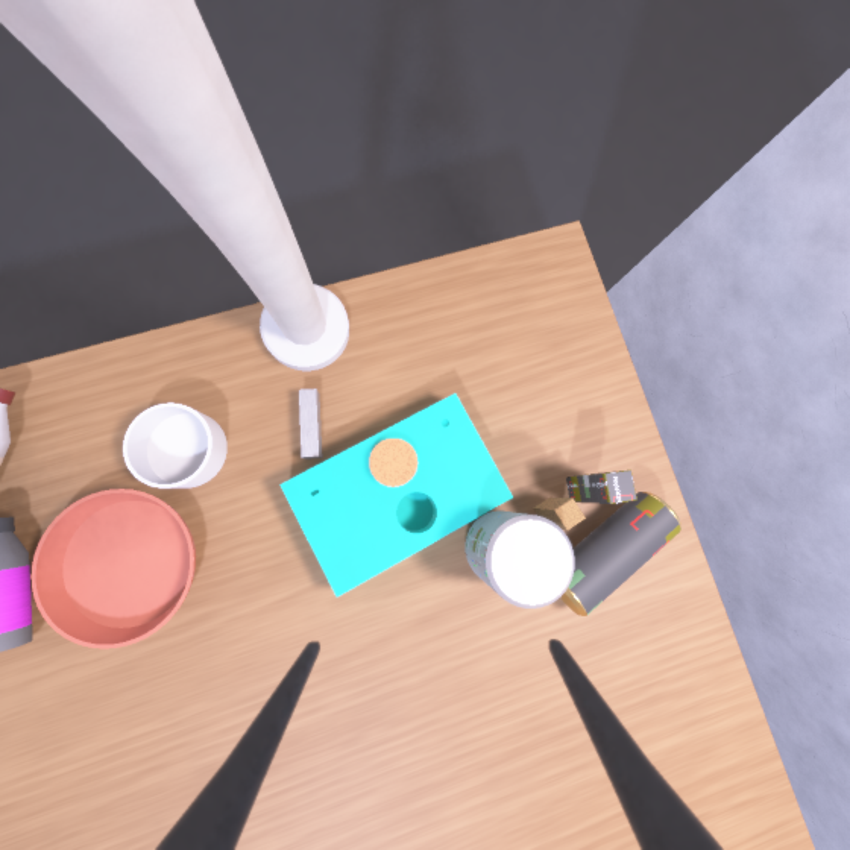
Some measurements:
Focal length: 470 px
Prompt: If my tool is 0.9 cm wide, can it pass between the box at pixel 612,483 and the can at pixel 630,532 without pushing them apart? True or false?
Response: true

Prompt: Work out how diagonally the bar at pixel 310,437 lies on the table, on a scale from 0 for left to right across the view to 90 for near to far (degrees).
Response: roughly 86°

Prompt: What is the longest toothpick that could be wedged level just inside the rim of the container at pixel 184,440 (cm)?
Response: roughly 7.2 cm

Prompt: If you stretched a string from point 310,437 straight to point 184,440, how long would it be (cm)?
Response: roughly 12.8 cm

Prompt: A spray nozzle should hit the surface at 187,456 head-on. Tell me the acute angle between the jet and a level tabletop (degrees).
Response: roughly 90°

